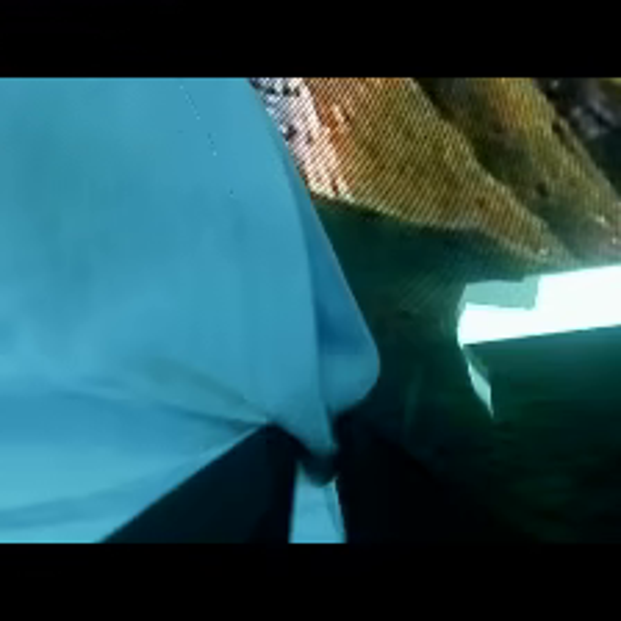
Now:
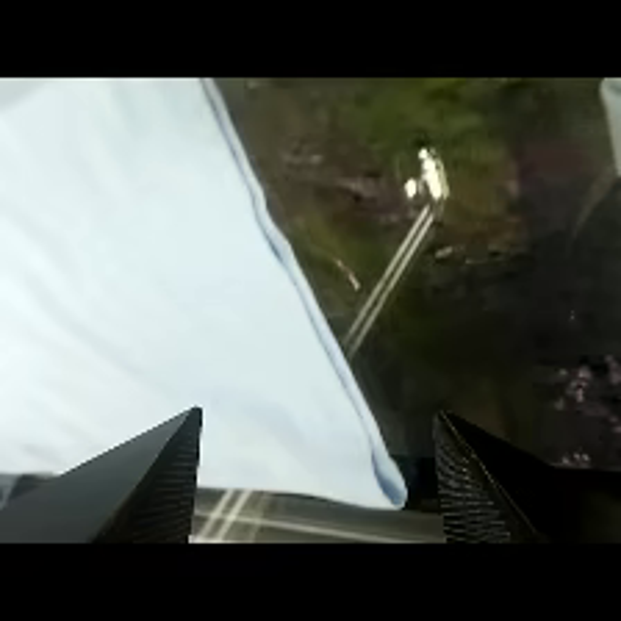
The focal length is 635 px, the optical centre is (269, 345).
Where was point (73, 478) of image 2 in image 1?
on the gripper
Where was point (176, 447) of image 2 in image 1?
on the gripper
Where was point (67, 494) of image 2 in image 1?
on the gripper
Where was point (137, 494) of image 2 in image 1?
on the gripper
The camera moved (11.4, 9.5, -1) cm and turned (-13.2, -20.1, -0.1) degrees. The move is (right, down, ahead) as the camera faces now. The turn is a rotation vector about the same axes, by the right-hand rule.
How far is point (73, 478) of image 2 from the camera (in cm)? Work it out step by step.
In image 1: it moves with the camera, so can't triangulate
Depth by eye ≈ 12.8 cm
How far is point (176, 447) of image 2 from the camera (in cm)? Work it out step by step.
In image 1: it moves with the camera, so can't triangulate
Depth by eye ≈ 15.0 cm
